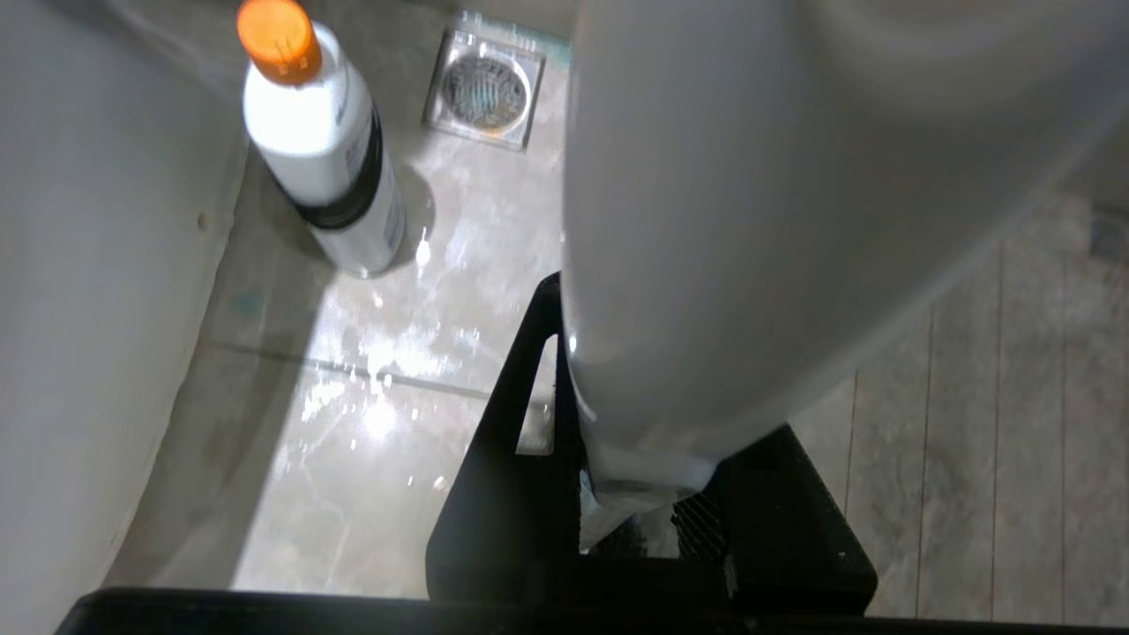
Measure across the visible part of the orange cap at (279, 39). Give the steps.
True size: about 2.9 cm
Endpoints: (247, 51), (312, 28)
Size in pixels = sqrt((312 - 247)^2 + (51 - 28)^2) = 69 px
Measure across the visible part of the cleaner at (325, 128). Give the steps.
True size: about 6.5 cm
Endpoints: (266, 164), (372, 100)
Size in pixels = sqrt((372 - 266)^2 + (164 - 100)^2) = 124 px
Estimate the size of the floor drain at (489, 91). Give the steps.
True size: about 9.8 cm
Endpoints: (433, 77), (533, 102)
Size in pixels = sqrt((533 - 433)^2 + (102 - 77)^2) = 103 px
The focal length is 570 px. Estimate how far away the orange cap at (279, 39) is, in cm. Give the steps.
Distance from the camera = focal length * true size / size in pixels = 570 * 2.9 / 69 = 24.0 cm
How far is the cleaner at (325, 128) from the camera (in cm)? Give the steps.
Distance from the camera = focal length * true size / size in pixels = 570 * 6.5 / 124 = 29.9 cm
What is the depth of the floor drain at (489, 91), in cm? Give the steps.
Distance from the camera = focal length * true size / size in pixels = 570 * 9.8 / 103 = 54.2 cm
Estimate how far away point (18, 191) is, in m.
0.275
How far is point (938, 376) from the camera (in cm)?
57.4
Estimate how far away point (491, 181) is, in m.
0.534
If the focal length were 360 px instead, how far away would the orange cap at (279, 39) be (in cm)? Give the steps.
Distance from the camera = focal length * true size / size in pixels = 360 * 2.9 / 69 = 15.1 cm
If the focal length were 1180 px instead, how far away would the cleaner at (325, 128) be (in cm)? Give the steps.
Distance from the camera = focal length * true size / size in pixels = 1180 * 6.5 / 124 = 61.9 cm
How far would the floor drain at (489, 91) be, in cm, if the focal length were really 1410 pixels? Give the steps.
Distance from the camera = focal length * true size / size in pixels = 1410 * 9.8 / 103 = 134.2 cm
